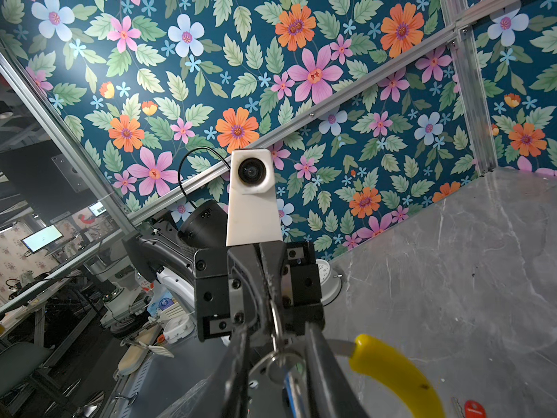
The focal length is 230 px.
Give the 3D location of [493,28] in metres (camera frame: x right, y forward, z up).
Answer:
(0.511, 0.549, 0.405)

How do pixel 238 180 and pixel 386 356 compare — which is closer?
pixel 386 356

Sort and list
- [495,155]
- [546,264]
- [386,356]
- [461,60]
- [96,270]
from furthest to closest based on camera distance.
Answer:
1. [96,270]
2. [495,155]
3. [461,60]
4. [546,264]
5. [386,356]

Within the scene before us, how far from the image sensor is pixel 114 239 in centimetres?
73.8

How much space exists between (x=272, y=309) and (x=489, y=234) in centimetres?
61.2

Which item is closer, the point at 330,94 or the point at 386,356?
the point at 386,356

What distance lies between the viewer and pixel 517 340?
1.159ft

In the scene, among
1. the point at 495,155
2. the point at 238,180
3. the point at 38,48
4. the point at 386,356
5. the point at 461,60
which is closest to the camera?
the point at 386,356

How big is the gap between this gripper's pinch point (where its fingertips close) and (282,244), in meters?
0.090

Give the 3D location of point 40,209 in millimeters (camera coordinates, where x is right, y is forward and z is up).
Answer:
(-664, 649, -1)

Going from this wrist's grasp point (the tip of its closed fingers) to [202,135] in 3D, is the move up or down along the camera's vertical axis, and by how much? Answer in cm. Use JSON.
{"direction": "up", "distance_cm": 23.8}

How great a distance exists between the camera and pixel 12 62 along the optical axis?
534 millimetres

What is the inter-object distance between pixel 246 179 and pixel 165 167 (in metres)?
0.549

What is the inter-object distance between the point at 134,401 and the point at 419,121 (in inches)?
42.29

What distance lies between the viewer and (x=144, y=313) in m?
1.106

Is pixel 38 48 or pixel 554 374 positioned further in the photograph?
pixel 38 48

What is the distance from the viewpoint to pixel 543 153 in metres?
0.580

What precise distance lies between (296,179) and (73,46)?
0.637m

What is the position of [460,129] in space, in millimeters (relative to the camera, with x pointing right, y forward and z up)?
(552, 711, 228)

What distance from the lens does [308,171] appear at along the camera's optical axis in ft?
2.309

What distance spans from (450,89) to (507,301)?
55.3 centimetres

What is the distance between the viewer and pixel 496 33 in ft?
1.800

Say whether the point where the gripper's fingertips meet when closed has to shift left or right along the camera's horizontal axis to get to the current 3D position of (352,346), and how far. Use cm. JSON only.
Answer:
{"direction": "right", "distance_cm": 3.6}

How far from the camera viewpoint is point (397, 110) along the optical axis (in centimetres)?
67.5

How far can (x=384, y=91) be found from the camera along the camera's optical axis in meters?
0.657

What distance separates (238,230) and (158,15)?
0.628 metres

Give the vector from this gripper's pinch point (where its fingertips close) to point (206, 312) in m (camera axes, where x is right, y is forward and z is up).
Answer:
(-0.053, 0.086, -0.027)
